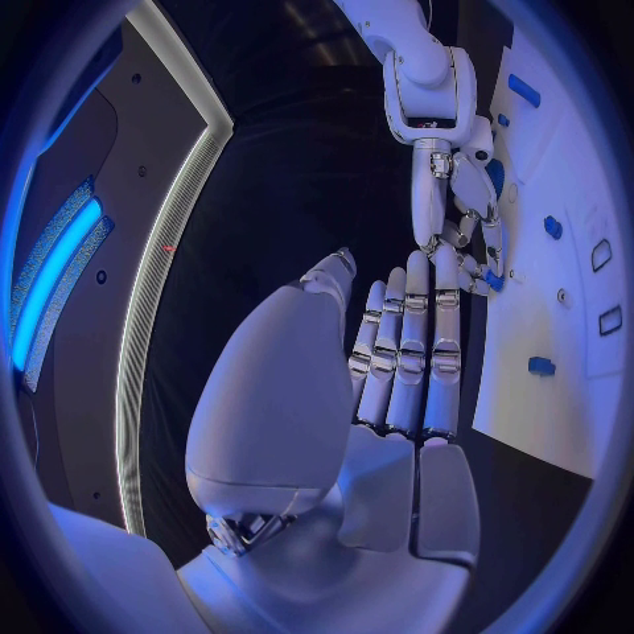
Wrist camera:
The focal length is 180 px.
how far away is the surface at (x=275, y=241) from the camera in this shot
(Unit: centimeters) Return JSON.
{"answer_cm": 85.9}
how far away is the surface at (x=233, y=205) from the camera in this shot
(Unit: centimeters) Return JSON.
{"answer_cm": 103.9}
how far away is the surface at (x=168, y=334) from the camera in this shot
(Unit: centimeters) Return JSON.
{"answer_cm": 95.9}
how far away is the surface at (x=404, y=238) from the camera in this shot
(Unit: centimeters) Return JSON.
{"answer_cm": 66.9}
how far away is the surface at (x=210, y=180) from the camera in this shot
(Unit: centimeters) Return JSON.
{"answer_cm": 124.1}
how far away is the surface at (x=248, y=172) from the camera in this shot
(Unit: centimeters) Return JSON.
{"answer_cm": 108.3}
